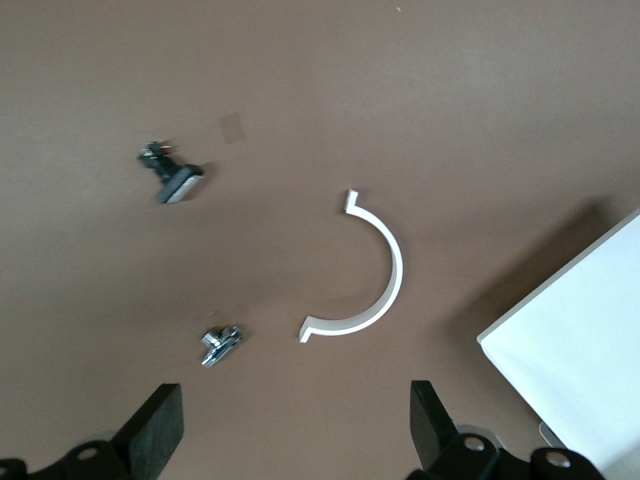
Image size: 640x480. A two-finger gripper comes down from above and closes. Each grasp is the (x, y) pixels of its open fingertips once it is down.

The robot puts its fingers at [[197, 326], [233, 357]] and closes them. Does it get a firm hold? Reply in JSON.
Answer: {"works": true}

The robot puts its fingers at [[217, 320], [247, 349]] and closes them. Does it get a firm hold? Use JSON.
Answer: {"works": true}

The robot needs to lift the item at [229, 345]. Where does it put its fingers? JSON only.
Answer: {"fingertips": [[198, 327], [233, 355]]}

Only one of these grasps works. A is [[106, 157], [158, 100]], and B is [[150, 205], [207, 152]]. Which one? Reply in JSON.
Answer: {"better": "B", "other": "misses"}

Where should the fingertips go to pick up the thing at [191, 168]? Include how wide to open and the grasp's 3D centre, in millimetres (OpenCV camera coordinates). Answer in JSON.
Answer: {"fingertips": [[152, 204], [198, 148]], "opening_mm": 84, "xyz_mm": [-164, -75, 429]}

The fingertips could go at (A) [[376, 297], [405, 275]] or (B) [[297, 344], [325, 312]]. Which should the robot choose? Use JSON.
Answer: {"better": "B", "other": "slips"}

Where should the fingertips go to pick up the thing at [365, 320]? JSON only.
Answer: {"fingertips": [[379, 284], [402, 291]]}

